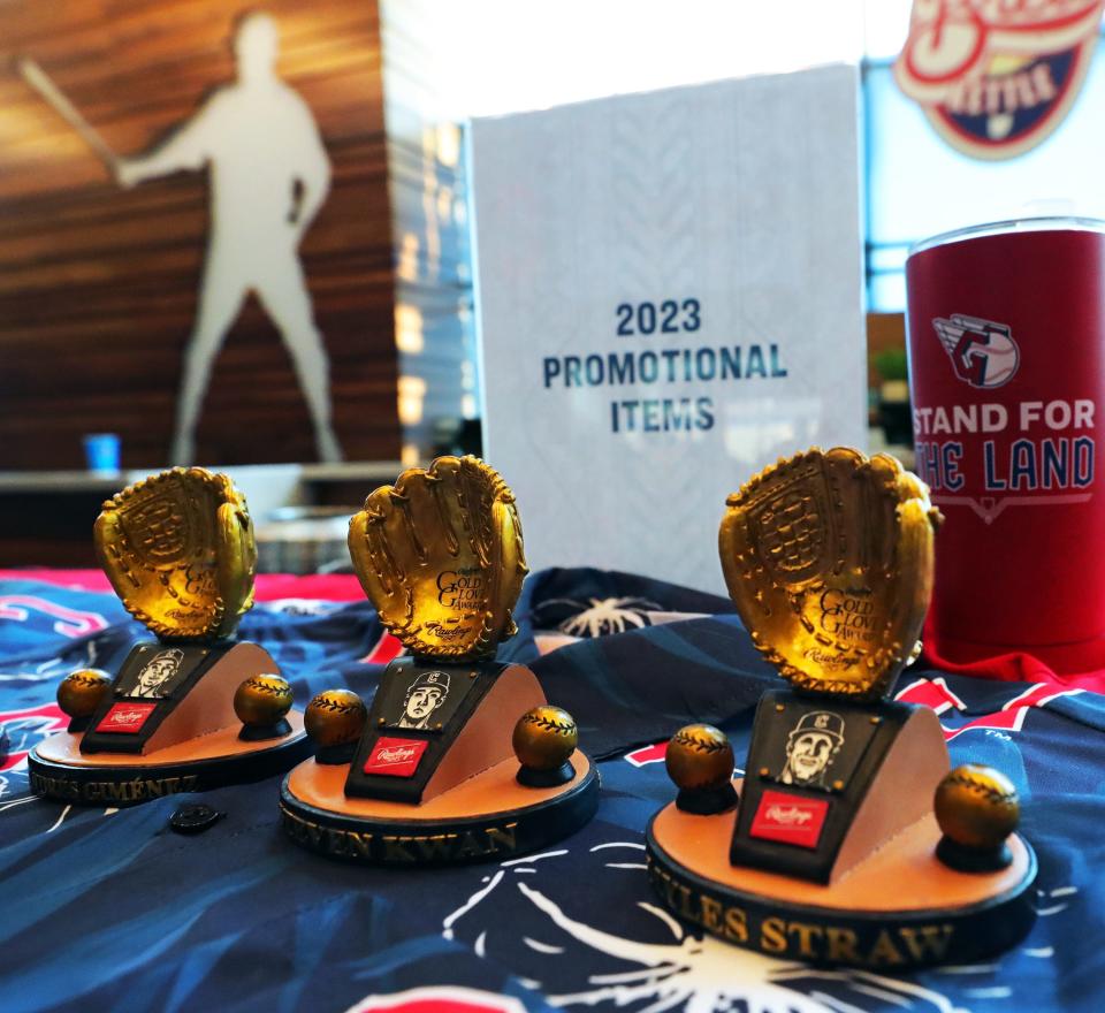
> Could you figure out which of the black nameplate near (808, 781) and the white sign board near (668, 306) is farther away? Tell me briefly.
I'd go with the white sign board.
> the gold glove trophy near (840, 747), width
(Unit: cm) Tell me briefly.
About 10.3 cm, judging by the image.
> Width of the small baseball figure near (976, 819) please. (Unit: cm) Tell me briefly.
My estimate is 2.5 cm.
